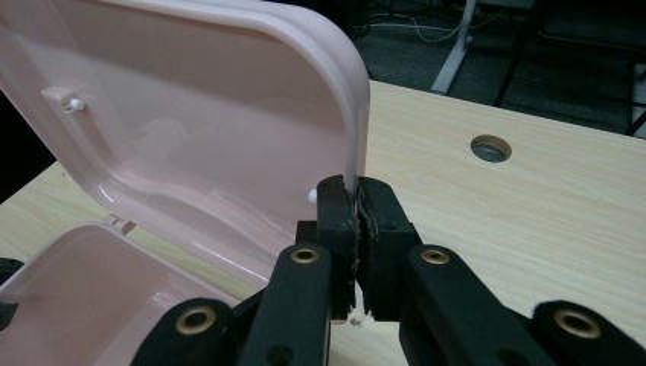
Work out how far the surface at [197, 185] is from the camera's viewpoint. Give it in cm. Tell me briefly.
Roughly 23.3 centimetres.
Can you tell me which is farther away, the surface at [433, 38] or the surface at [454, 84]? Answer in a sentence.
It's the surface at [433, 38].
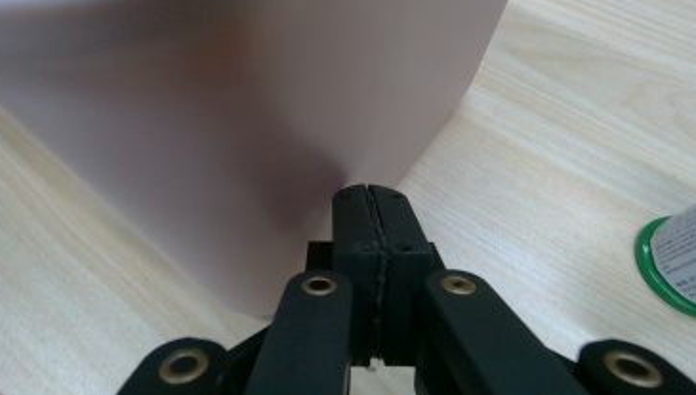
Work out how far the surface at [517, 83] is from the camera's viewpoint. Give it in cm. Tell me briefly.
Roughly 20.0 centimetres.
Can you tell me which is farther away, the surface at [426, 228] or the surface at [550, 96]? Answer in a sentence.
It's the surface at [550, 96].
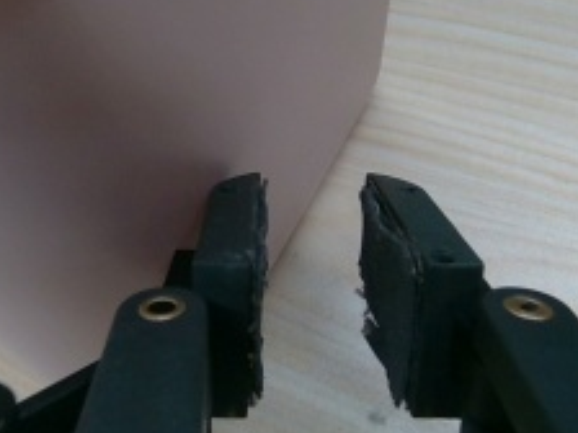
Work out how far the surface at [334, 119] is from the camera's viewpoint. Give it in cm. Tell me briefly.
Roughly 16.9 centimetres.
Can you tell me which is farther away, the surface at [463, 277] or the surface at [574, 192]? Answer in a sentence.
It's the surface at [574, 192].
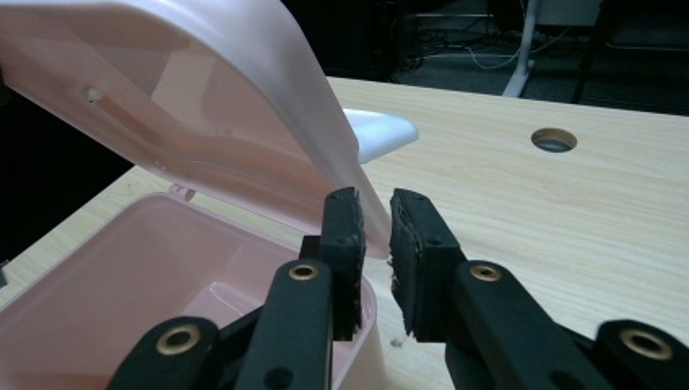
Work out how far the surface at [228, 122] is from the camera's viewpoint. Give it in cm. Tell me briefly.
Roughly 18.7 centimetres.
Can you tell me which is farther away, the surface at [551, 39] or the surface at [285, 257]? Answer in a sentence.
It's the surface at [551, 39].
